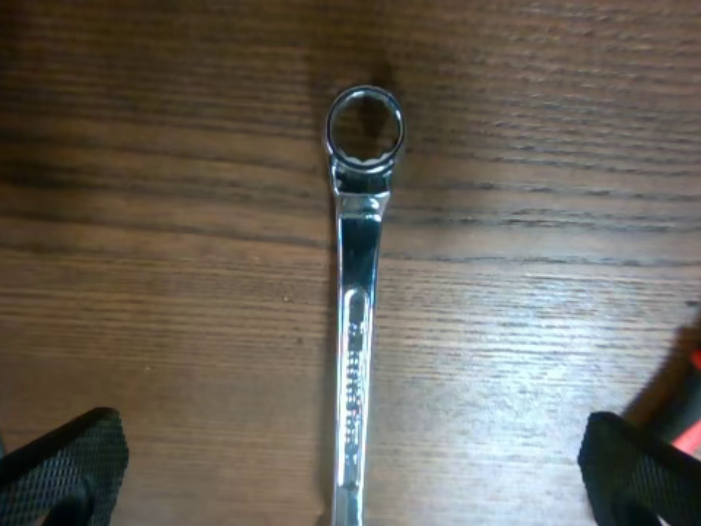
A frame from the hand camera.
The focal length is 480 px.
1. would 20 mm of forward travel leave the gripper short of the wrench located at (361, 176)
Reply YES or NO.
YES
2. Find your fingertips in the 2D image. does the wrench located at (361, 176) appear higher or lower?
higher
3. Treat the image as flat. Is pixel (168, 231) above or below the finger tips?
above
